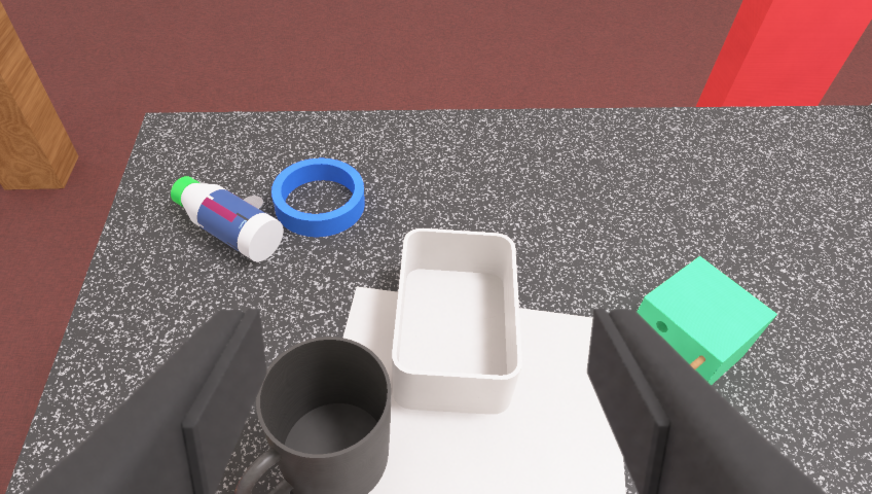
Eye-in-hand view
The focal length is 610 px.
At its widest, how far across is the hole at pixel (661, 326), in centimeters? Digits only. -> 1.1
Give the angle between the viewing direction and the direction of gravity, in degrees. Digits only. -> 41
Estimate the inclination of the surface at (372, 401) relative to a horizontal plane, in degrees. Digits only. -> 88
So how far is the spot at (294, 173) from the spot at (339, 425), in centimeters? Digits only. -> 28.8
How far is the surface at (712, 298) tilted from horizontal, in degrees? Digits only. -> 0
